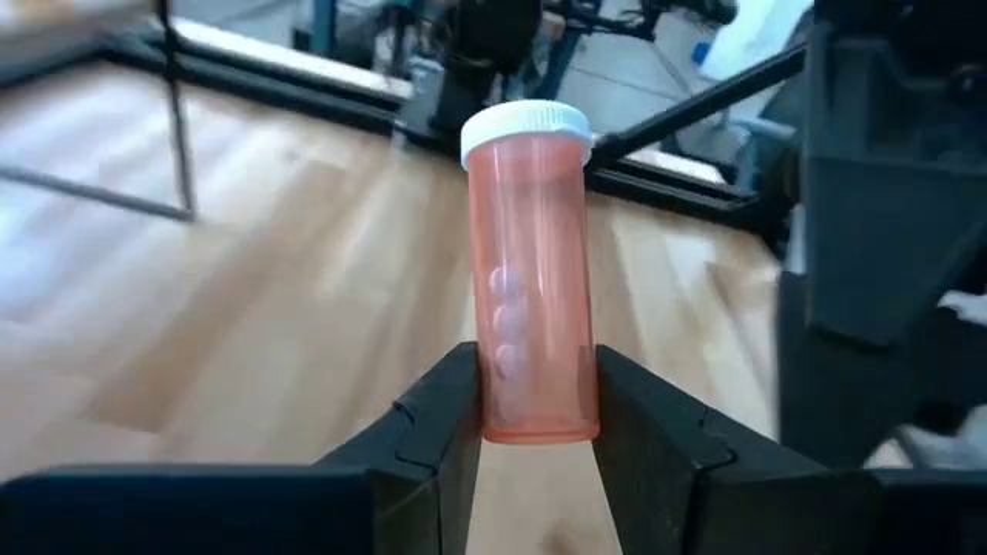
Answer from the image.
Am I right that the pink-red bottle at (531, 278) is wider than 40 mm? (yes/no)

no

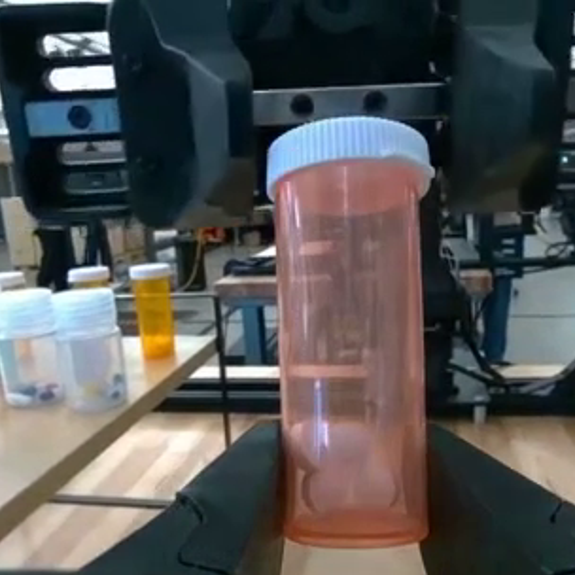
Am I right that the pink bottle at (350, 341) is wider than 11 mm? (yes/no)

yes

